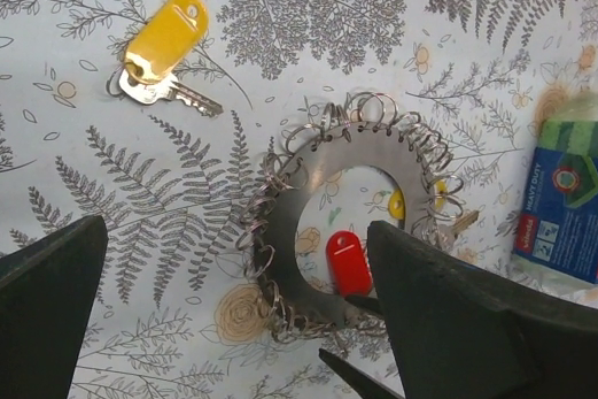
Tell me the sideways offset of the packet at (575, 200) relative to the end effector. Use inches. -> Close to 9.8in to the right.
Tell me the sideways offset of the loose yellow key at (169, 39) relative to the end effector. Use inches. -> Close to 1.2in to the left.
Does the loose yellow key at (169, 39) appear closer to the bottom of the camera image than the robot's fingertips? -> No.
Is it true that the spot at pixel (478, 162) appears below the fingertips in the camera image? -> No.
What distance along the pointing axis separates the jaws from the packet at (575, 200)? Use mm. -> Approx. 116mm.
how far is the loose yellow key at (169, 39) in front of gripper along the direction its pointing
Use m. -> 0.099m in the pointing direction.
